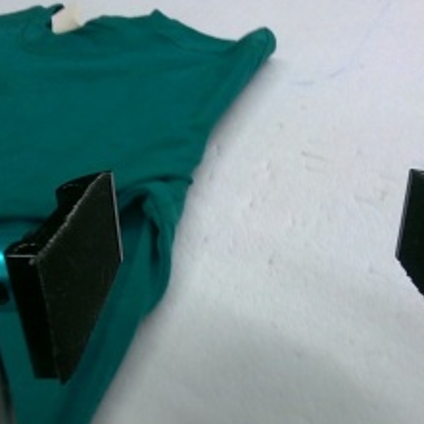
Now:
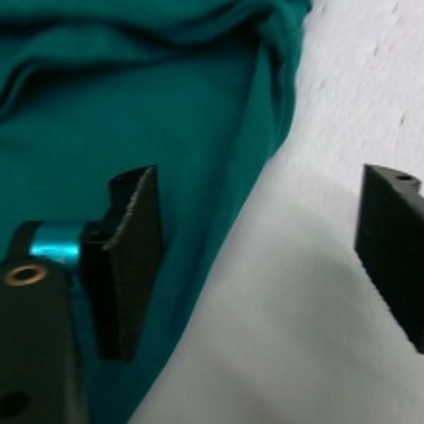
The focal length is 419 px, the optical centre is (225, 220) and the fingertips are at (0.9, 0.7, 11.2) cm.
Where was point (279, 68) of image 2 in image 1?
[157, 236]
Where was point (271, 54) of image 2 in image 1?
[152, 225]
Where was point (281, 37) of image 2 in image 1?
[155, 212]
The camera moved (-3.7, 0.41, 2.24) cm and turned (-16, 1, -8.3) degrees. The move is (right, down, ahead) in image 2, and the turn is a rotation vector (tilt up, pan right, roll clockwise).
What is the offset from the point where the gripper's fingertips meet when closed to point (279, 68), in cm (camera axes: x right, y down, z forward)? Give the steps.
Same point in image 1: (157, 236)
Lens distortion: small
Without the rotation = (157, 236) rotated by (16, -1, 8.3) degrees = (154, 106)
Parallax in x = 154 - 279 = -125 px
Pixels from centre = 154 - 225 = -71 px
Depth = (focal length · move right - pixels from centre · move ahead) / parallax = (419 · (-3.7) - (-71) · 2.24) / (-125) = (-1550.3 - (-159.04)) / (-125) = -1391.26 / (-125) = 11.1 cm
Right of the camera = (x - centre x) · depth / focal length = (279 - 225) · 11.1 / 419 = 1.4 cm
Down from the camera = (y - centre y) · depth / focal length = (68 - 220) · 11.1 / 419 = -4.0 cm
Offset = (right, down, depth) - fingertips = (1.4, -4.0, 11.1) - (0.9, 0.7, 11.2) = (0.5, -4.7, -0.1) cm
Between the fingers? no
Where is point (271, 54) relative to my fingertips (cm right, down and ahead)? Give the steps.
Same point in image 1: (152, 225)
Lens distortion: small
Without the rotation = (152, 225) rotated by (16, -1, 8.3) degrees = (150, 94)
Parallax in x = 150 - 271 = -121 px
Pixels from centre = 150 - 225 = -75 px
Depth = (focal length · move right - pixels from centre · move ahead) / parallax = (419 · (-3.7) - (-75) · 2.24) / (-121) = (-1550.3 - (-168)) / (-121) = -1382.3 / (-121) = 11.4 cm
Right of the camera = (x - centre x) · depth / focal length = (271 - 225) · 11.4 / 419 = 1.3 cm
Down from the camera = (y - centre y) · depth / focal length = (54 - 220) · 11.4 / 419 = -4.5 cm
Offset = (right, down, depth) - fingertips = (1.3, -4.5, 11.4) - (0.9, 0.7, 11.2) = (0.4, -5.2, 0.2) cm
Between the fingers? no
